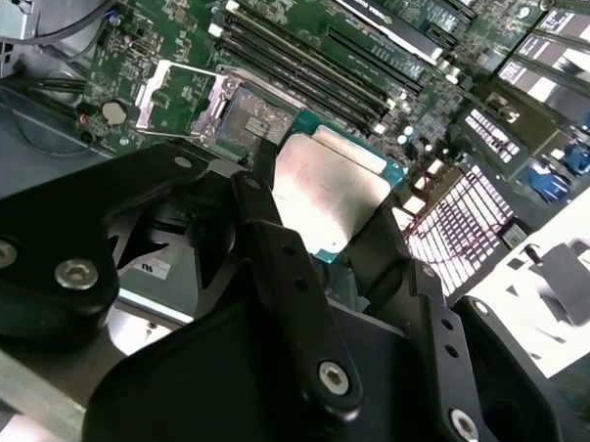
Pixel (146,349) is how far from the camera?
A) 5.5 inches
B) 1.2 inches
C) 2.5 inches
C)
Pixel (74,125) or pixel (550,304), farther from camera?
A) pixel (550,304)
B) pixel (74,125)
A)
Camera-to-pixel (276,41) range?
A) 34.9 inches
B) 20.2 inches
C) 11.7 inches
C)
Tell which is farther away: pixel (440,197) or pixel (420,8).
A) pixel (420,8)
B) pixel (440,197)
B)
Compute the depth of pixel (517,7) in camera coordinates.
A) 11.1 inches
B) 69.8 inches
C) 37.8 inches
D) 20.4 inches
A)
